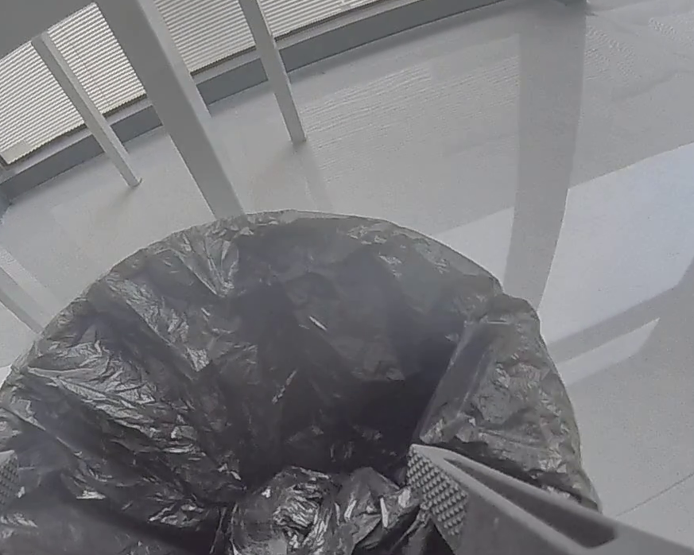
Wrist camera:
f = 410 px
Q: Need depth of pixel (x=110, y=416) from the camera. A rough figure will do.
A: Close to 17 cm.
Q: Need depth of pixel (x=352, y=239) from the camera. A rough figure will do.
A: Close to 17 cm.
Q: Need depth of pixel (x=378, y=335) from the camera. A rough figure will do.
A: Close to 17 cm.
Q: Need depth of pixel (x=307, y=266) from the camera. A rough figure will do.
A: Close to 17 cm.
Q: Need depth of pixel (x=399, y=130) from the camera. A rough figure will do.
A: Close to 63 cm.
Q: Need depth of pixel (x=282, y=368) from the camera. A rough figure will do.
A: Close to 18 cm.
